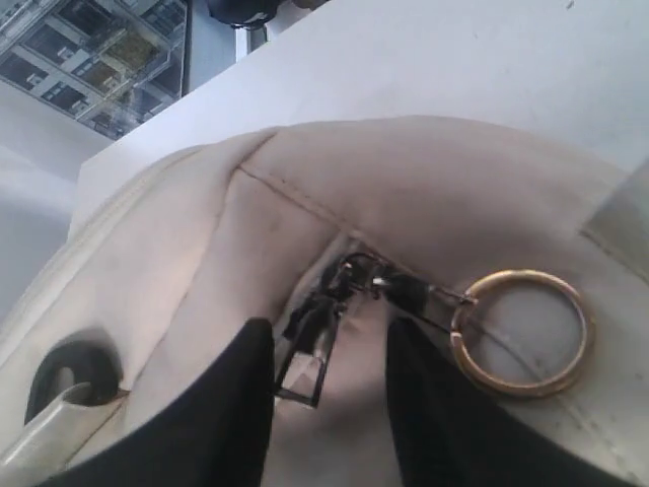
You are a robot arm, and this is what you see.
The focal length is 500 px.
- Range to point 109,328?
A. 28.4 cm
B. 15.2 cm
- B
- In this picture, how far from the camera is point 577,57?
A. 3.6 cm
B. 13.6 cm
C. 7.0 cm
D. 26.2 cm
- D
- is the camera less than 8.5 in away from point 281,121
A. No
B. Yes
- A
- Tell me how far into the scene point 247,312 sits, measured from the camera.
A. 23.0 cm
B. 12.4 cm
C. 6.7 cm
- B
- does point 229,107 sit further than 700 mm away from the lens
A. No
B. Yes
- A
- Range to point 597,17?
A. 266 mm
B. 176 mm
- A
